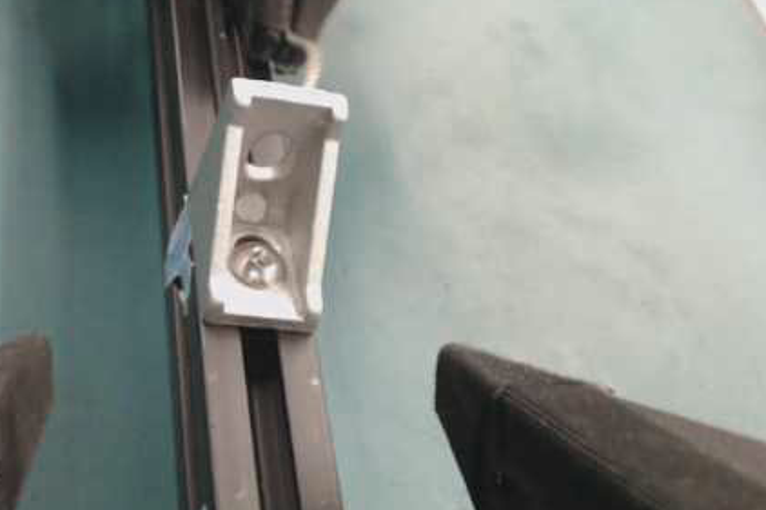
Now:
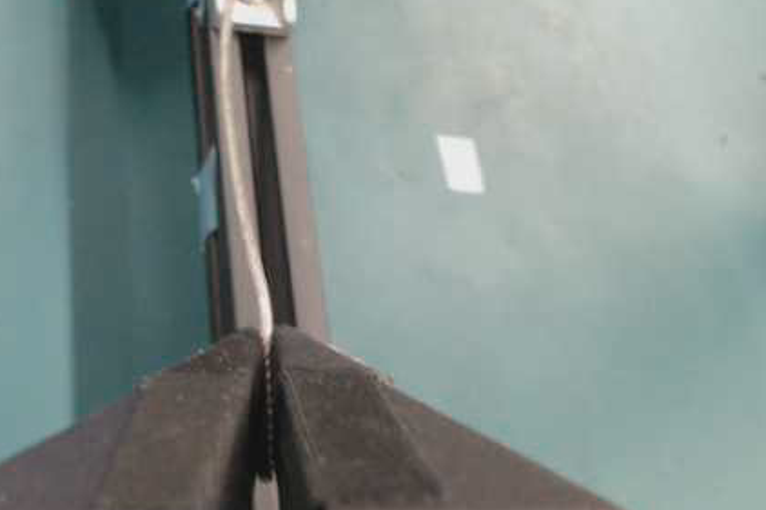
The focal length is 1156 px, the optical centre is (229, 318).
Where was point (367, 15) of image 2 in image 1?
[402, 287]
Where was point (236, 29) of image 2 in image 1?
[237, 323]
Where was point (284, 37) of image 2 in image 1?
[306, 334]
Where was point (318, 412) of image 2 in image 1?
on the gripper
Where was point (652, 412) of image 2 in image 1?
out of view
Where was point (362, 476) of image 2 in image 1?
on the gripper
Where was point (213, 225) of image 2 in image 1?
out of view
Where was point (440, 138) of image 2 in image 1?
hidden
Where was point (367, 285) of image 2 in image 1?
out of view
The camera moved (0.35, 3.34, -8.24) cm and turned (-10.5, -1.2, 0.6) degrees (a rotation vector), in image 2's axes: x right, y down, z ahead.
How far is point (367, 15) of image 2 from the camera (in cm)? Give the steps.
Match in image 1: (402, 287)
Lens distortion: small
Without the rotation = (402, 287) rotated by (10.5, 1.2, -0.6) degrees = (430, 69)
Shift in x = 430 − 367 = 63 px
Pixels from centre = 430 − 229 = 201 px
Depth = (focal length × move right − pixels from centre × move ahead) ÷ shift = (1156 × 0.35 − 201 × (-8.24)) ÷ 63 = (404.6 − (-1656.24)) ÷ 63 = 2060.84 ÷ 63 = 32.7 cm
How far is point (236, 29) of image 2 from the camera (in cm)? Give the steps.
Match in image 1: (237, 323)
Lens distortion: small
Without the rotation = (237, 323) rotated by (10.5, 1.2, -0.6) degrees = (261, 109)
Shift in y = 109 − 29 = 80 px
Pixels from centre = 109 − 318 = -209 px
Depth = (focal length × move down − pixels from centre × move ahead) ÷ shift = (1156 × 3.34 − (-209) × (-8.24)) ÷ 80 = (3861.04 − 1722.16) ÷ 80 = 2138.88 ÷ 80 = 26.7 cm
